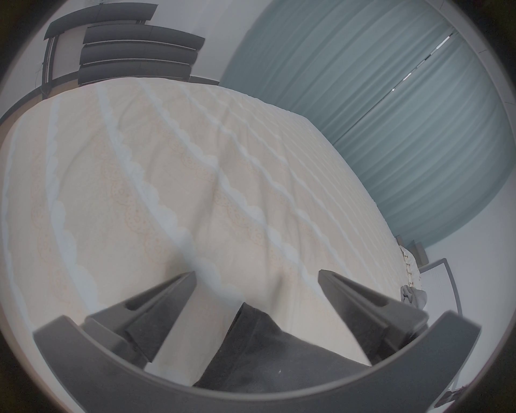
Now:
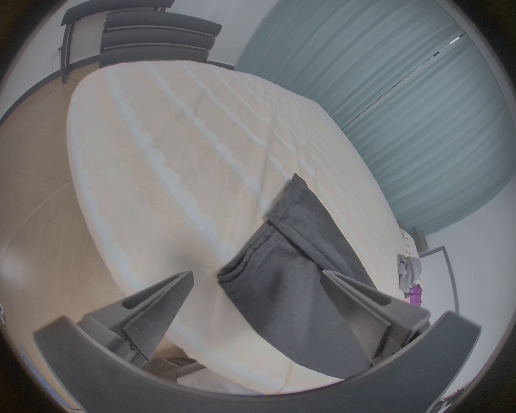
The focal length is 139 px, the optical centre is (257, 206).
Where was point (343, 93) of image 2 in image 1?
[333, 105]
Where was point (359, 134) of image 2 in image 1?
[352, 148]
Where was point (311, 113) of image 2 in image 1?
[298, 131]
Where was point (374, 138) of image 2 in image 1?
[368, 152]
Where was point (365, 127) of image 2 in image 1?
[358, 141]
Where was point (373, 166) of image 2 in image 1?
[369, 181]
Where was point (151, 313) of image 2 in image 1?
on the gripper
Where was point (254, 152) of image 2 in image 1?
[150, 267]
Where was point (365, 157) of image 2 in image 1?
[360, 173]
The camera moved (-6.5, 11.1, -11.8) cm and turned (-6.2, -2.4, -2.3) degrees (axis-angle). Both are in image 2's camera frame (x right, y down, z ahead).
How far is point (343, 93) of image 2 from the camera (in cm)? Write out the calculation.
In image 1: (333, 105)
Lens distortion: too large to triangulate
Depth ≈ 104.0 cm
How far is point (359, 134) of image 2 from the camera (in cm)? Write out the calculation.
In image 1: (352, 148)
Lens distortion: too large to triangulate
Depth ≈ 114.8 cm
